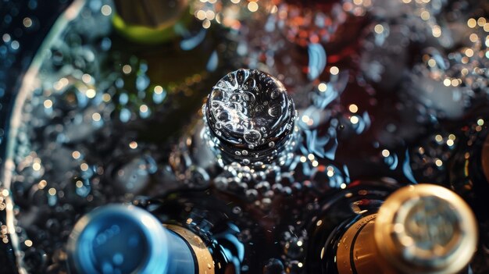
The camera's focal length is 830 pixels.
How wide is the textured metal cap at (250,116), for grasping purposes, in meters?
~0.029m

